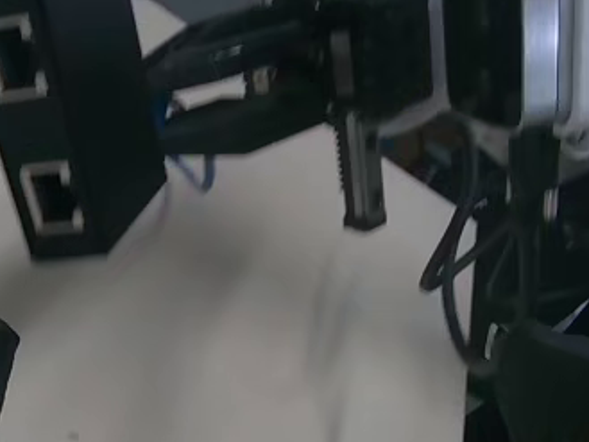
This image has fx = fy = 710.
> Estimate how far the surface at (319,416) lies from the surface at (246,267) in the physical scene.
0.10 m
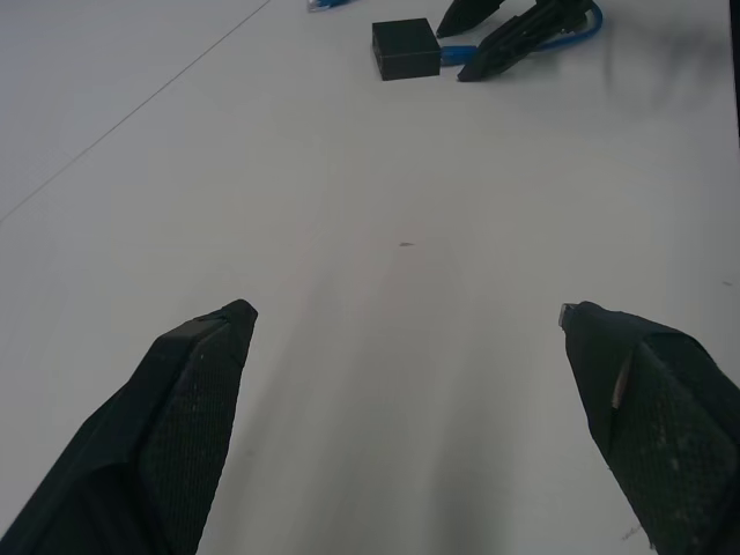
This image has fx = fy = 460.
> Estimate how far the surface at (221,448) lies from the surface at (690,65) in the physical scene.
0.38 m
